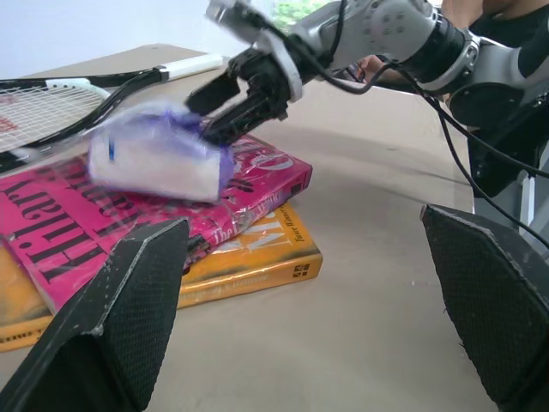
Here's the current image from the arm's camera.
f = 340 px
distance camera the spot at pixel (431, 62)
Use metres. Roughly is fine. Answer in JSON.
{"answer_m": 0.31}
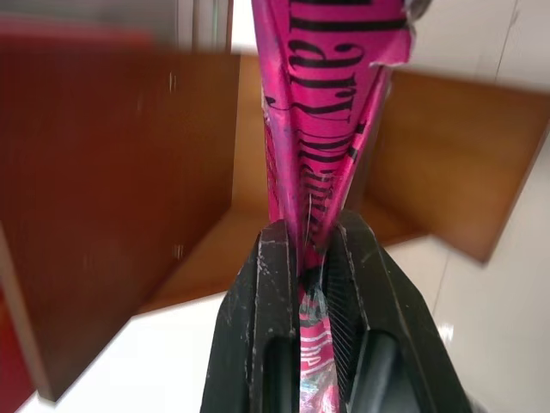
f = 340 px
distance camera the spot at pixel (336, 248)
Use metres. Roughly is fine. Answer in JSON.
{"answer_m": 0.07}
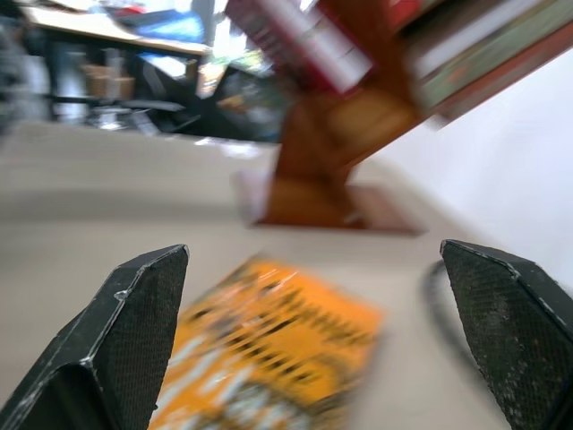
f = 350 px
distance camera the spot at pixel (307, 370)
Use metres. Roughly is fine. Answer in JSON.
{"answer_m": 0.26}
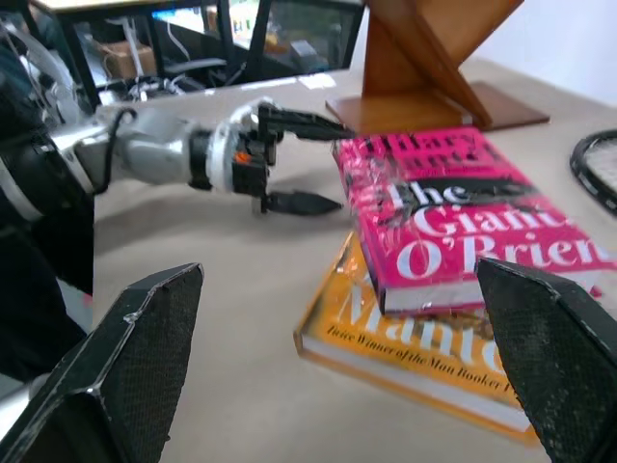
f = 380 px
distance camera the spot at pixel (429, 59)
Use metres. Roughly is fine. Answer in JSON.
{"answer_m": 0.51}
